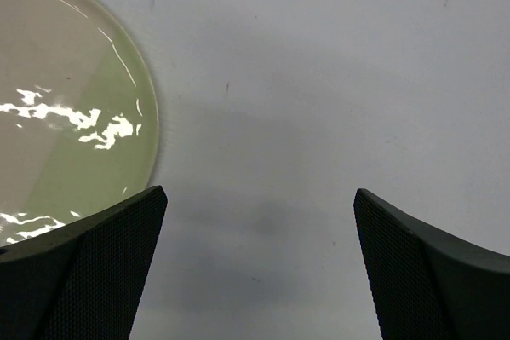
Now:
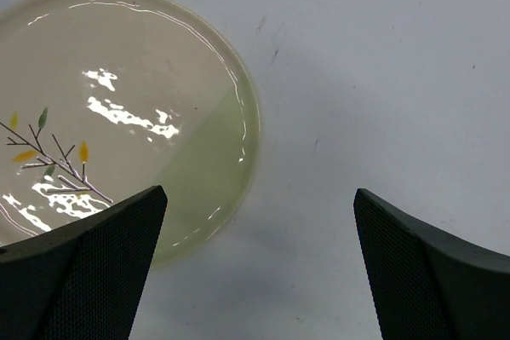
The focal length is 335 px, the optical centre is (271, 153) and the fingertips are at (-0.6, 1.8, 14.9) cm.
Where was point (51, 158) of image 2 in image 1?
out of view
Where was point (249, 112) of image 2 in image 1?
[136, 70]
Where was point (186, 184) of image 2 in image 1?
[80, 168]
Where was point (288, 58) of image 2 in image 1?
out of view
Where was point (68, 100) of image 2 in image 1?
out of view
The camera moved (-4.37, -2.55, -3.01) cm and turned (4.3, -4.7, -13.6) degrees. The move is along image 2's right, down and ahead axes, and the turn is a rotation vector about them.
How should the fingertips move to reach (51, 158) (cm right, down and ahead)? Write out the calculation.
Match in image 1: out of view, so can't triangulate
Estimated depth ≈ 23.6 cm
Right of the camera ≈ -15.7 cm
Down from the camera ≈ 0.3 cm
Offset = (right, down, depth) - fingertips = (-15.7, 0.3, 23.6) - (-0.6, 1.8, 14.9) = (-15.1, -1.5, 8.7) cm
Between the fingers? no
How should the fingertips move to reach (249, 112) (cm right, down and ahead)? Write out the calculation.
Match in image 1: (136, 70)
Lens distortion: small
Without the rotation = (136, 70) rotated by (-4.3, 4.7, 13.6) degrees = (188, 73)
Shift in x = 188 - 249 = -61 px
Pixels from centre = 188 - 271 = -83 px
Depth = (focal length * move right - pixels from centre * move ahead) / shift = (335 * (-4.37) - (-83) * (-3.01)) / (-61) = (-1463.95 - 249.83) / (-61) = -1713.78 / (-61) = 28.1 cm
Right of the camera = (x - centre x) * depth / focal length = (249 - 271) * 28.1 / 335 = -1.8 cm
Down from the camera = (y - centre y) * depth / focal length = (112 - 153) * 28.1 / 335 = -3.4 cm
Offset = (right, down, depth) - fingertips = (-1.8, -3.4, 28.1) - (-0.6, 1.8, 14.9) = (-1.2, -5.2, 13.2) cm
Between the fingers? no
